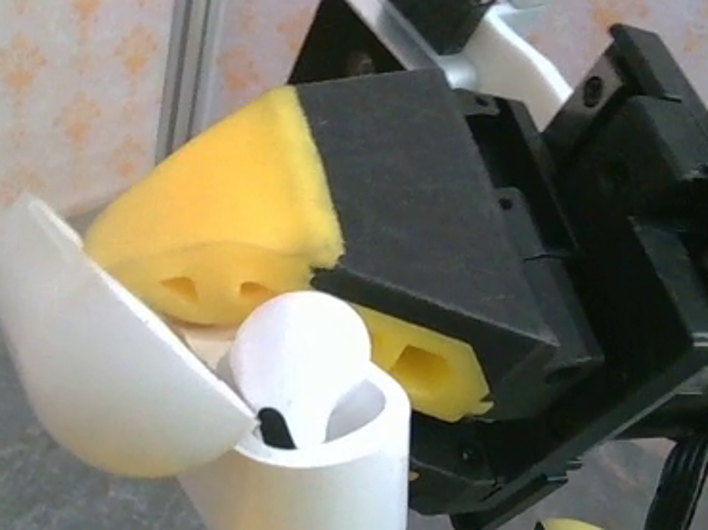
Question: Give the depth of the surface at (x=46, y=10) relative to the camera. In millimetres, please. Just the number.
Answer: 674

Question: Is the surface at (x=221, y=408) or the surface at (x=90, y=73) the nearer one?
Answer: surface at (x=221, y=408)

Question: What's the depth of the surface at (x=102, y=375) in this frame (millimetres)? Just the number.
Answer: 78

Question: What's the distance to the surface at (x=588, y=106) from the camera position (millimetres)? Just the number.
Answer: 142

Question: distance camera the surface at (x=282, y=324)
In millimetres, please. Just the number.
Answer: 89

